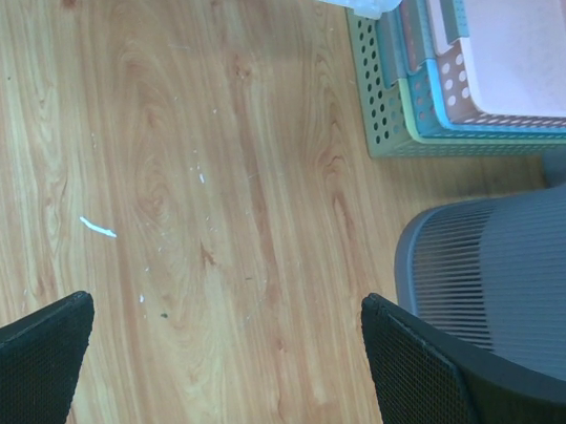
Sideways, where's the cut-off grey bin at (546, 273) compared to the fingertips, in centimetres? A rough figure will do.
25 centimetres to the right

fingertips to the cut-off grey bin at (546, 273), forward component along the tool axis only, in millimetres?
136 millimetres

